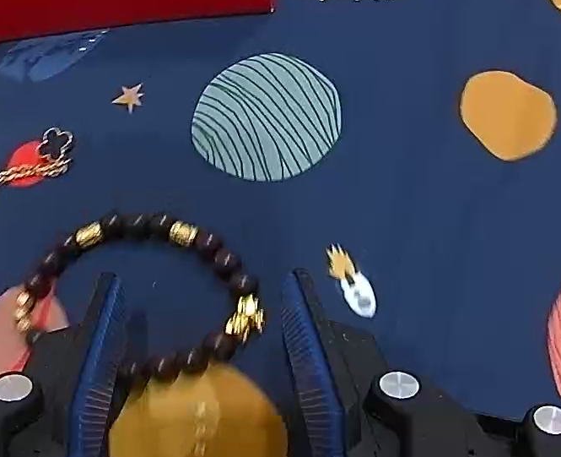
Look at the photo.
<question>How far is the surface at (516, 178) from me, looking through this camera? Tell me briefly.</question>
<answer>About 14.6 centimeters from the camera.</answer>
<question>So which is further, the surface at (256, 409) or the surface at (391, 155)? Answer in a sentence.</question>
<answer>It's the surface at (391, 155).</answer>
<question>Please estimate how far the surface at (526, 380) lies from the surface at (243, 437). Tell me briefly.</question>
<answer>approx 7.2 centimeters</answer>
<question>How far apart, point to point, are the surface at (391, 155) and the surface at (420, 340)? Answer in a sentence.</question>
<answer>I get 5.6 centimeters.</answer>
